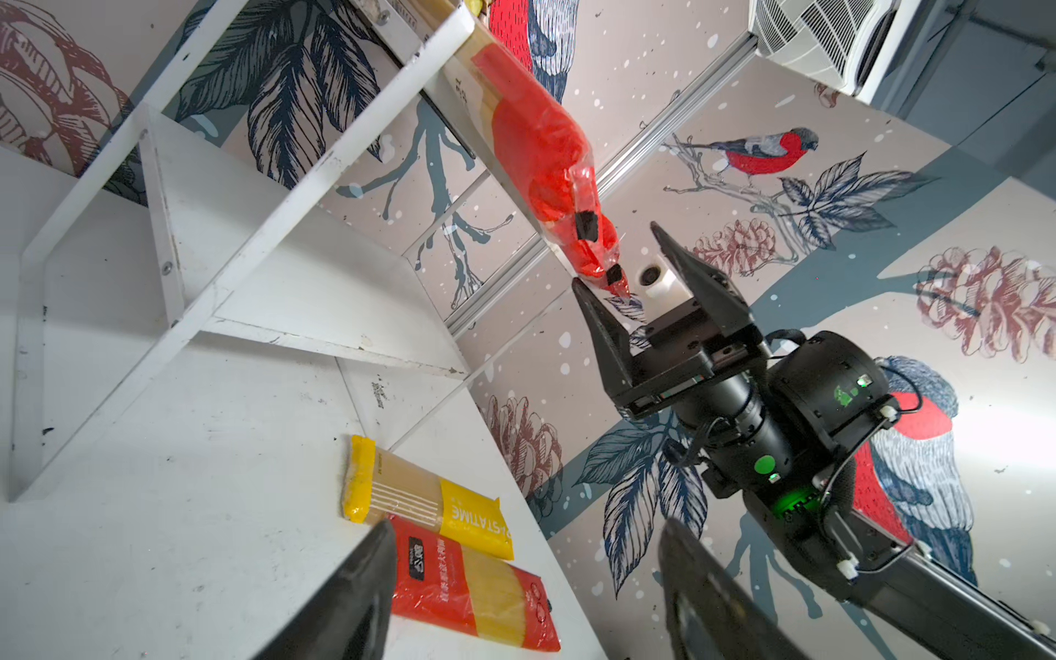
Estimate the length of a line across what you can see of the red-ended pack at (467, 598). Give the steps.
Real size ≈ 8.8 cm
Opposite edges: (455, 629), (486, 555)
Size in the image = √((486 − 455)² + (629 − 555)²) = 80 px
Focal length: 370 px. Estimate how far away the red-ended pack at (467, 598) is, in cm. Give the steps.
Depth = focal length × real size ÷ size in the image = 370 × 8.8 ÷ 80 = 40.7 cm
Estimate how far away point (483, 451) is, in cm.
70.9
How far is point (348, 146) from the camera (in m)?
0.174
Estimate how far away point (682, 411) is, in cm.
26.9
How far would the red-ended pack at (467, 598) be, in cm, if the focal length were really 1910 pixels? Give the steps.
Depth = focal length × real size ÷ size in the image = 1910 × 8.8 ÷ 80 = 210.1 cm
